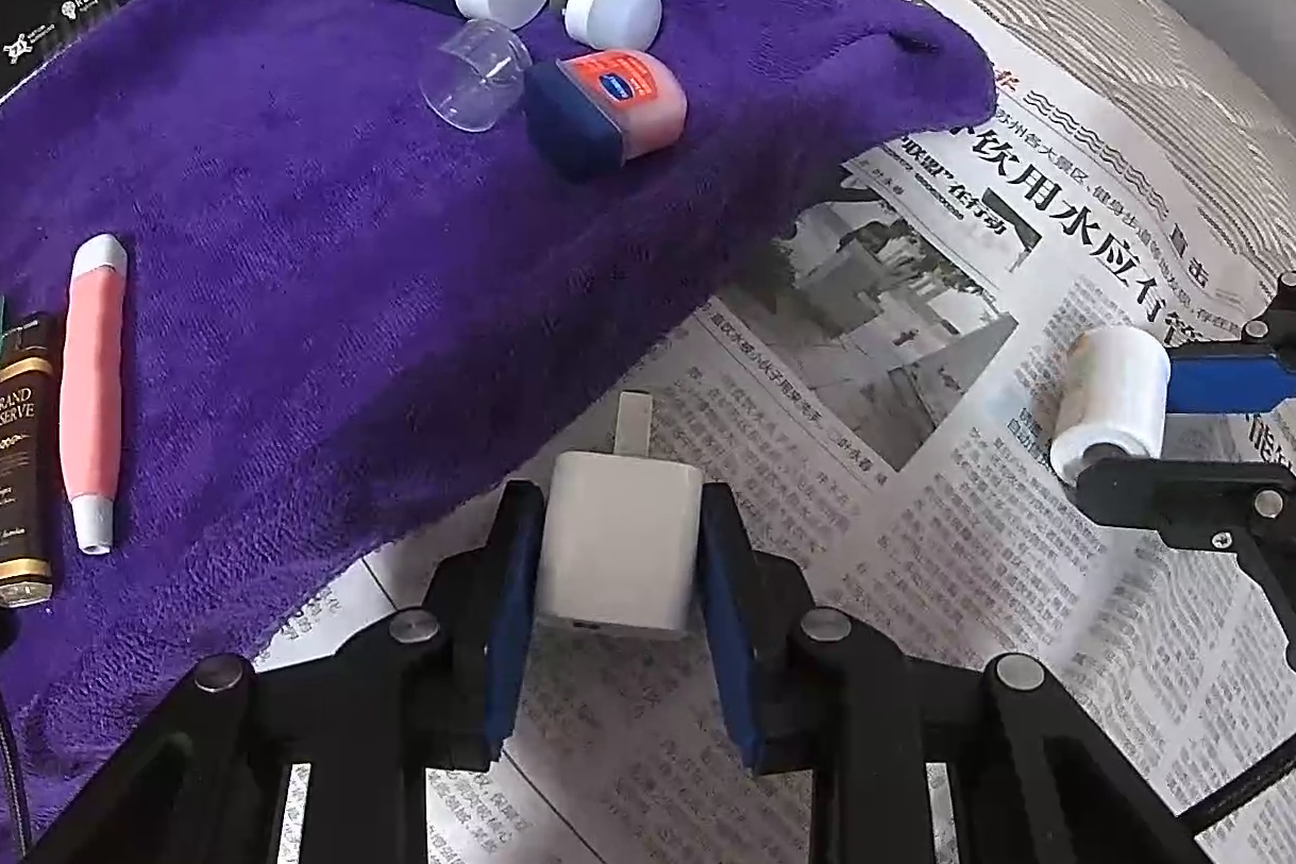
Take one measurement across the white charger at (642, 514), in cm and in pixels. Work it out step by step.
Actual span ~ 2.5 cm
Edges: (549, 503), (698, 522)
Span in pixels = sqrt((698 - 549)**2 + (522 - 503)**2) = 150 px
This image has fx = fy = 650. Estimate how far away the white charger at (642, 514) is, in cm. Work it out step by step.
Distance = focal length * actual span / span in pixels = 650 * 2.5 / 150 = 10.8 cm
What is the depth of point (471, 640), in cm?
7.6
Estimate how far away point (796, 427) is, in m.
0.137
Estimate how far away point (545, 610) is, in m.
0.097
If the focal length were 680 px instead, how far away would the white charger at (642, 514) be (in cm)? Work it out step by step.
Distance = focal length * actual span / span in pixels = 680 * 2.5 / 150 = 11.3 cm
